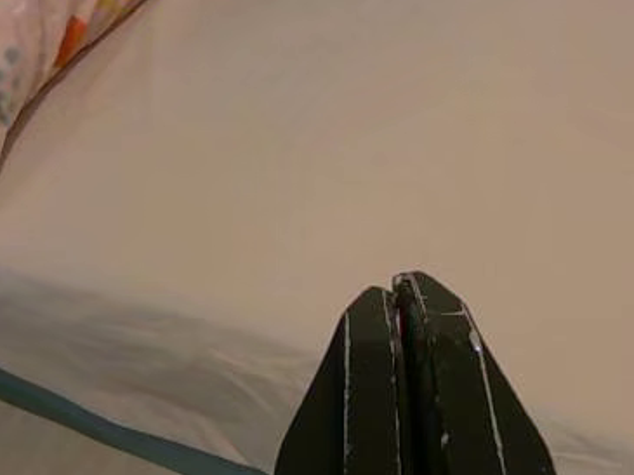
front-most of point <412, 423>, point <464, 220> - Point <412, 423>.
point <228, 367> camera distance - 19.8 inches.
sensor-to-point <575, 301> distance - 18.3 inches.
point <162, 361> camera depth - 21.4 inches.
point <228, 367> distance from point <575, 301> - 9.5 inches.
